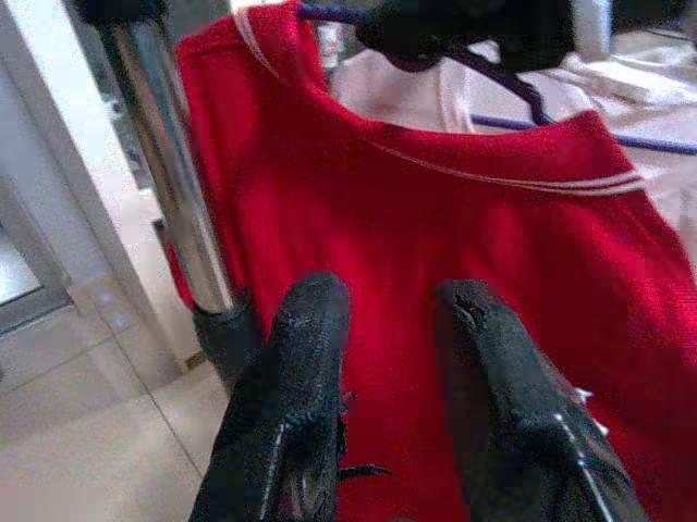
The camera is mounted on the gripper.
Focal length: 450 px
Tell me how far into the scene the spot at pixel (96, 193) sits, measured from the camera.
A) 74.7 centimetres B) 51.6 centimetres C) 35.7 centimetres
A) 74.7 centimetres

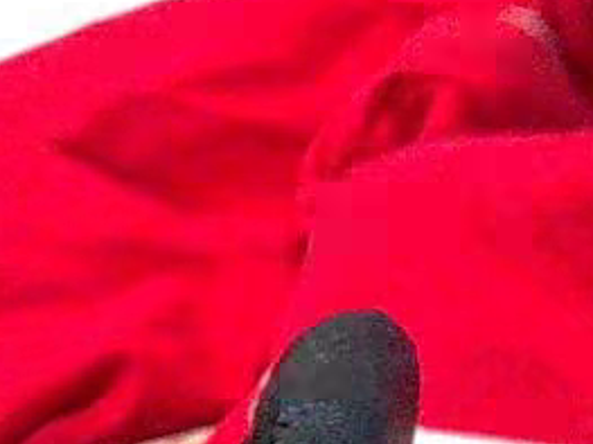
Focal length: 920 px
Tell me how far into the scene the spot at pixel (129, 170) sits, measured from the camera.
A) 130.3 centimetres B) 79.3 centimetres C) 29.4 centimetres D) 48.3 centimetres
C) 29.4 centimetres

